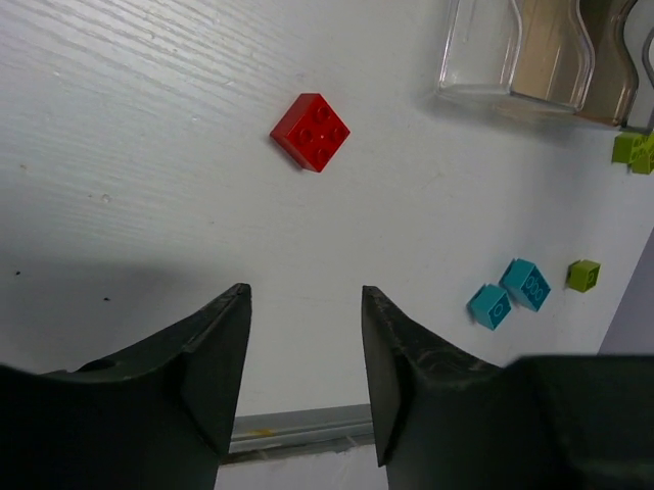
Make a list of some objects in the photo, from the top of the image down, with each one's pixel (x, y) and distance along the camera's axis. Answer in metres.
1. clear plastic container: [512, 55], 0.240 m
2. clear plastic container: [612, 90], 0.324 m
3. red toy brick: [310, 132], 0.220 m
4. green toy brick: [628, 147], 0.465 m
5. green toy brick: [644, 164], 0.496 m
6. green toy brick: [582, 277], 0.493 m
7. blue toy brick: [522, 279], 0.406 m
8. blue toy brick: [491, 305], 0.386 m

